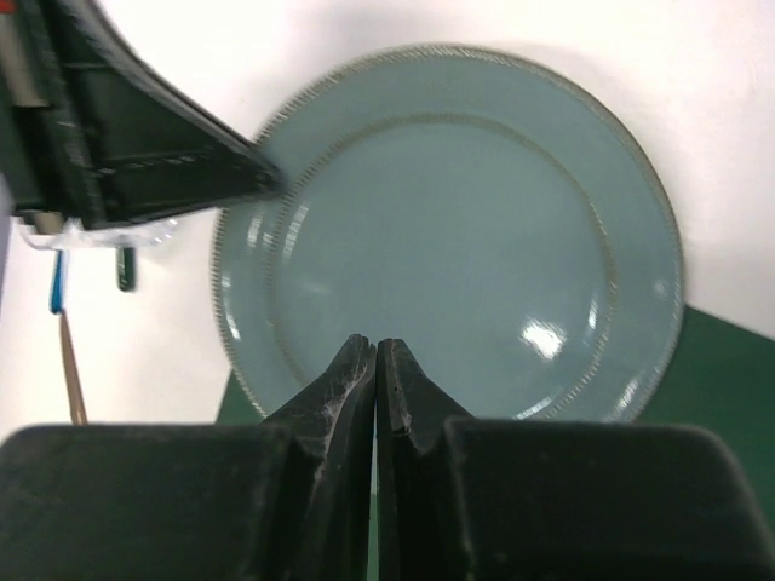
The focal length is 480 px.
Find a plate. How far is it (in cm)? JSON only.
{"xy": [472, 214], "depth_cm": 22.5}
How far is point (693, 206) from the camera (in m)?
0.205
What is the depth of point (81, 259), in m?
0.479
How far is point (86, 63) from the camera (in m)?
0.176
